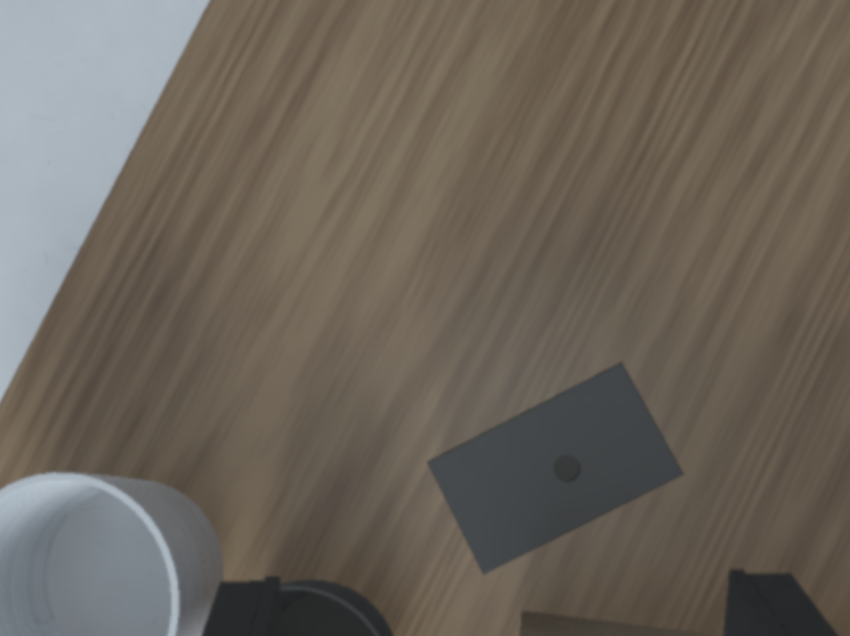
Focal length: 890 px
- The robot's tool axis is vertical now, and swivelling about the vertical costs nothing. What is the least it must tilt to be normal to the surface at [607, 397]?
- 0 deg
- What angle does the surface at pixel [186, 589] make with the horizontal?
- 86 deg
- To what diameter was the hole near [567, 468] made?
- 0.9 centimetres
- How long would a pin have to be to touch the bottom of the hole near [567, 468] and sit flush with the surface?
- 0.5 centimetres
